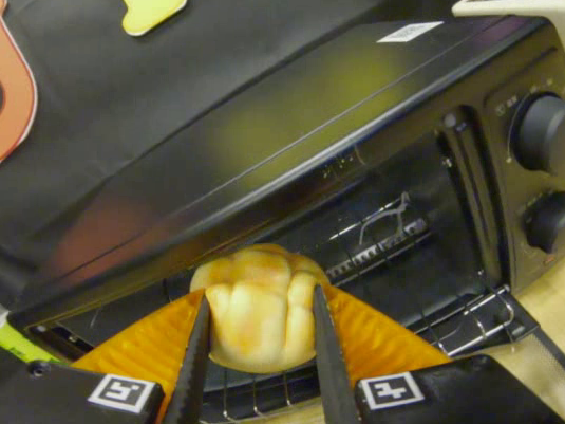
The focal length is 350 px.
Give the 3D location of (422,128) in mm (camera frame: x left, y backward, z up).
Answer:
(-47, -106, 30)

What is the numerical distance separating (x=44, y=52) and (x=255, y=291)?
55.1cm

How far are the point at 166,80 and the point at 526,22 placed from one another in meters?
0.46

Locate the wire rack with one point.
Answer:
[475, 320]

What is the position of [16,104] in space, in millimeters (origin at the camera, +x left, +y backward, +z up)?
(438, -417, 186)

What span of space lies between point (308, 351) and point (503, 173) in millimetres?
113

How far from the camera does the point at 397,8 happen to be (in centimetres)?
42.2

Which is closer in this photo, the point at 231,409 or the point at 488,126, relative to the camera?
the point at 488,126

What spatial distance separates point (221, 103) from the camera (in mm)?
457

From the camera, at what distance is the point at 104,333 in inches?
7.22

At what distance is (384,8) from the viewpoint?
42.0cm

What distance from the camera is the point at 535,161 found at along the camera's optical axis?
11.2 centimetres

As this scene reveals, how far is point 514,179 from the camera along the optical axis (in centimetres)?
12.7

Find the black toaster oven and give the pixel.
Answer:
(317,120)

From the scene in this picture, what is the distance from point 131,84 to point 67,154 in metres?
0.17

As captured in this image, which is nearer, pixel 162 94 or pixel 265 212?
pixel 265 212

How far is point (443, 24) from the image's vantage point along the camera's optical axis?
153 mm

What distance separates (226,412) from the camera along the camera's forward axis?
0.682 ft

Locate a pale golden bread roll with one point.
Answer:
(260, 312)

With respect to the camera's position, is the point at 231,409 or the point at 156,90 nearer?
the point at 231,409
